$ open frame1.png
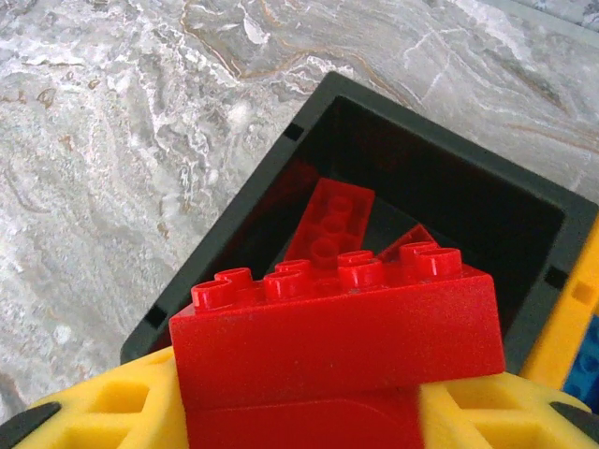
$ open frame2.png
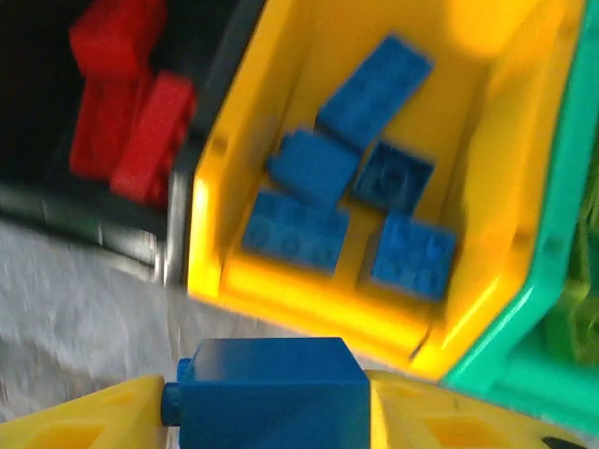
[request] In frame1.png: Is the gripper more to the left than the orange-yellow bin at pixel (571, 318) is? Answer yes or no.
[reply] yes
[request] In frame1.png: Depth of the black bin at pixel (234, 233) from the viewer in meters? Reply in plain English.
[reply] Around 0.143 m.
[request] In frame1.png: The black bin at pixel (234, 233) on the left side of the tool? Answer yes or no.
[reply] yes
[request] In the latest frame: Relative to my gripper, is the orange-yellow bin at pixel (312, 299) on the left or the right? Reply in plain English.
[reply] I'd say right.
